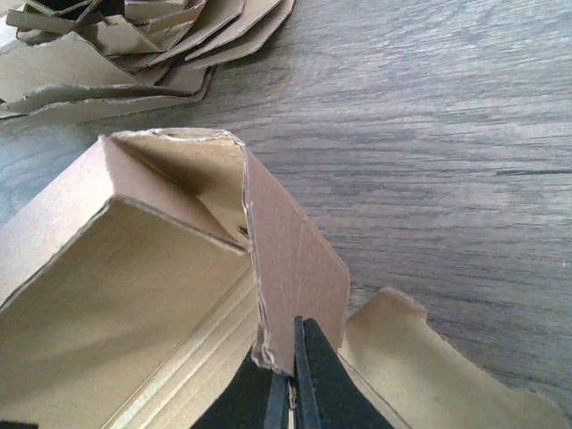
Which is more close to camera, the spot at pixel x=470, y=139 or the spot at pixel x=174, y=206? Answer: spot at pixel x=174, y=206
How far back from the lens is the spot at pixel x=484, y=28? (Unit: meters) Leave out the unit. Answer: 0.170
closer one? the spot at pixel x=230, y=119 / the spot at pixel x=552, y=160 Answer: spot at pixel x=552, y=160
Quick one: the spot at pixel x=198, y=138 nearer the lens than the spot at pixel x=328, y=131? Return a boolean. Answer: True
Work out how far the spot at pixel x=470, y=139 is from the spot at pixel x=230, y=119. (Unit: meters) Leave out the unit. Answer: 0.148
